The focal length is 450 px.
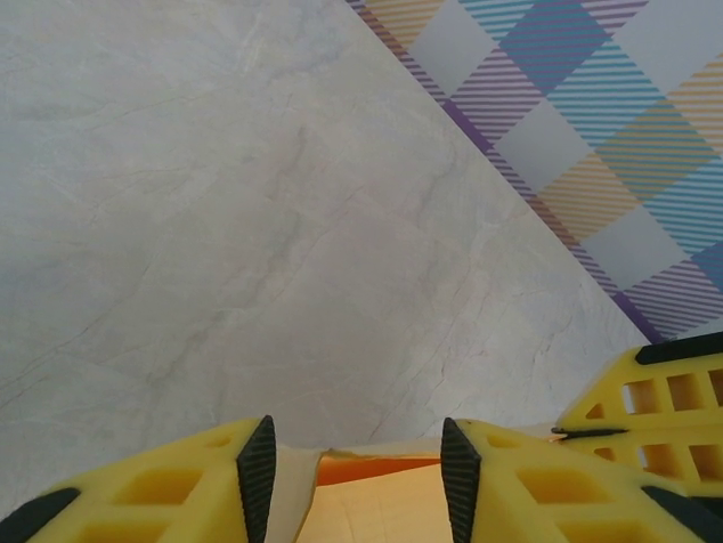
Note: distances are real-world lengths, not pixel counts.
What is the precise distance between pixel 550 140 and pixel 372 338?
416 millimetres

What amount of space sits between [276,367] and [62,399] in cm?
10.1

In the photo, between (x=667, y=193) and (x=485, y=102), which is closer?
(x=667, y=193)

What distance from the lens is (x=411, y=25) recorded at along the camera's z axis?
1.959ft

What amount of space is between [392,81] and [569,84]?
0.700 feet

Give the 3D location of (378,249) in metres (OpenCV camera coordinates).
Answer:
(0.013, -0.017, 0.347)

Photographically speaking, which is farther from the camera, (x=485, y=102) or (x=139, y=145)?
(x=485, y=102)

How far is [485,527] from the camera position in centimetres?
6.6

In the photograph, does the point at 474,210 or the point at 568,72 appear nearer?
the point at 474,210

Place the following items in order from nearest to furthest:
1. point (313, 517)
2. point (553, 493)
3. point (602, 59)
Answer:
point (553, 493) → point (313, 517) → point (602, 59)

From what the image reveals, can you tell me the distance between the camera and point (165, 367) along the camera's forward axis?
0.214m

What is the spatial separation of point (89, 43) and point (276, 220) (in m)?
0.168

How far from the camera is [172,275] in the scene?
0.788 ft

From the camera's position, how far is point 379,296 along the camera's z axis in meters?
0.321

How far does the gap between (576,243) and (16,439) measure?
0.620m

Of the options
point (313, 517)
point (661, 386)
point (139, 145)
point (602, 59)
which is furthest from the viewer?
point (602, 59)

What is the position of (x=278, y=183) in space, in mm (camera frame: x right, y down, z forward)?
(-60, -64, 322)

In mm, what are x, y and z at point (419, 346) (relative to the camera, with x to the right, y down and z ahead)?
(41, 53, 318)

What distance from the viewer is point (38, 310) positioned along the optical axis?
19.5cm

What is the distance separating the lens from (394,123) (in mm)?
462

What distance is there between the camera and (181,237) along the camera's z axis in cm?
25.5

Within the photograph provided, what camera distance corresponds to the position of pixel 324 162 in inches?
14.35

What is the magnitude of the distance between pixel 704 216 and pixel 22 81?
65.2 cm
